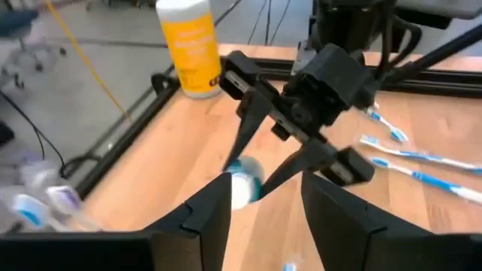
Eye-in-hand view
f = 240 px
Move the end effector until it points at the toothbrush at (465, 193) — how far in each direction, sideways and vertical?
31.2 centimetres right, 13.9 centimetres down
Would the toothbrush at (465, 193) remain out ahead of the end effector after it moves 16 centimetres forward? Write 1 for yes and 0 for no.
1
